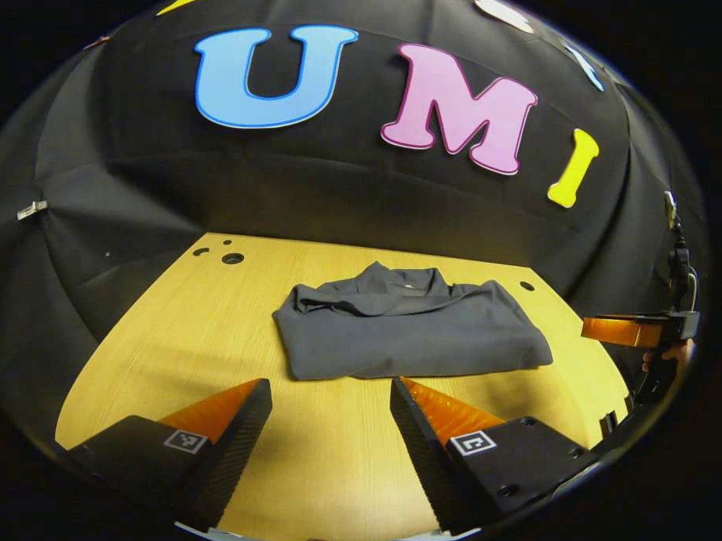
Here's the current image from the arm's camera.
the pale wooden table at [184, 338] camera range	31 cm.
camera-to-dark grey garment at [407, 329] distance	42 cm.
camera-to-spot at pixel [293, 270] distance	54 cm.
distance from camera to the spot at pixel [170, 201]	47 cm.
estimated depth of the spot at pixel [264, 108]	35 cm.
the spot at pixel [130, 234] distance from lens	47 cm.
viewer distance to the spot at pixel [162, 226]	51 cm.
